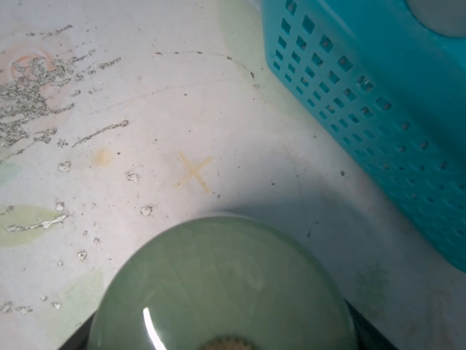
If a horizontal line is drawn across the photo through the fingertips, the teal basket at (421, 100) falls above it.
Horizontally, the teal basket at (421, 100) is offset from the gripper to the right.
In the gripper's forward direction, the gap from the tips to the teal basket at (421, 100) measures 0.7 inches.
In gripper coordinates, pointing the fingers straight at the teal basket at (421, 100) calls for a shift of 2.8 inches right and 2.9 inches up.
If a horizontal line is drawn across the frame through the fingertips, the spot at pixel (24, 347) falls below it.
